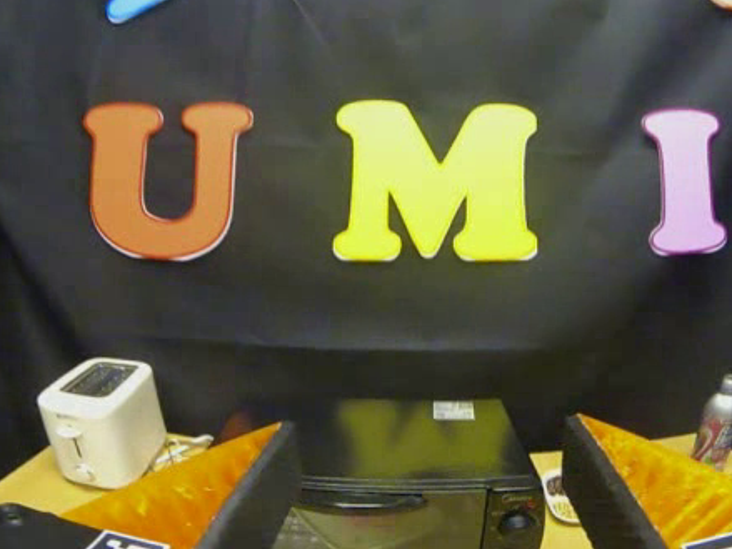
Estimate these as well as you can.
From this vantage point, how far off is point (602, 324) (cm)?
Roughly 81.4 centimeters from the viewpoint.
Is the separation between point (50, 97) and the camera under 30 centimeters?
No.
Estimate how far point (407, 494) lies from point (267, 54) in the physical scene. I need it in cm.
They're about 75.8 centimeters apart.
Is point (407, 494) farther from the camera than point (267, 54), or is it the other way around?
I think point (267, 54).
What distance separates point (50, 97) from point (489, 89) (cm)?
77.6 centimeters or so.
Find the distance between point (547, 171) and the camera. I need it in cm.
81.0 centimeters.
